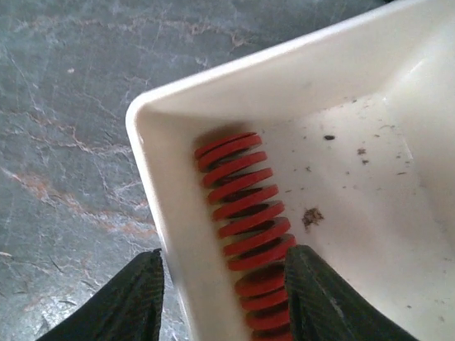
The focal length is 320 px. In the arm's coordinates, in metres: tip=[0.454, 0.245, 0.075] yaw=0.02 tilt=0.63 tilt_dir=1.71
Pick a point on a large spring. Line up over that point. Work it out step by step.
Large spring: pixel (244, 206)
Spot straight below the gripper: (224, 250)
Gap right in the picture ≈ 0.008 m
Gap up in the picture ≈ 0.018 m
Picture right, in the arm's axes = (cos(yaw), sin(yaw)) = (cos(0.02), sin(0.02)) = (1.000, 0.020)
Picture up, in the arm's axes = (-sin(yaw), cos(yaw)) = (-0.020, 1.000)
Move = gap right · picture right + gap up · picture up = 0.008 · (1.000, 0.020) + 0.018 · (-0.020, 1.000) = (0.008, 0.018) m
New position = tip + move = (0.454, 0.245) + (0.008, 0.018) = (0.462, 0.263) m
Distance to move = √(0.008² + 0.018²) = 0.01970 m
Lined up already (within 0.02 m)? 0.01970 < 0.02, so yes
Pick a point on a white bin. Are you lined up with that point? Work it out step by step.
White bin: pixel (282, 82)
Spot straight below the gripper: (224, 250)
Gap right in the picture ≈ 0.022 m
Gap up in the picture ≈ 0.058 m
Picture right, in the arm's axes = (cos(yaw), sin(yaw)) = (cos(0.02), sin(0.02)) = (1.000, 0.020)
Picture up, in the arm's axes = (-sin(yaw), cos(yaw)) = (-0.020, 1.000)
Move = gap right · picture right + gap up · picture up = 0.022 · (1.000, 0.020) + 0.058 · (-0.020, 1.000) = (0.021, 0.058) m
New position = tip + move = (0.454, 0.245) + (0.021, 0.058) = (0.475, 0.303) m
Distance to move = √(0.021² + 0.058²) = 0.062 m
Lined up (within 0.02 m)? 0.062 ≥ 0.02, so no
